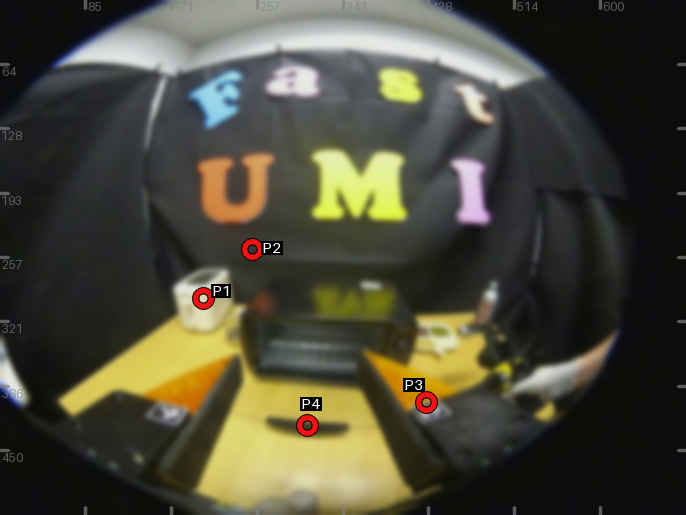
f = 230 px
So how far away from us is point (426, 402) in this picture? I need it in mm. about 80 mm
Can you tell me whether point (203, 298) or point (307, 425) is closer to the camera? point (307, 425)
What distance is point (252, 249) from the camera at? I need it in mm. about 789 mm
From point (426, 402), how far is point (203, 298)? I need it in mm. about 616 mm
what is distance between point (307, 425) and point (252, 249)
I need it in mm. about 681 mm
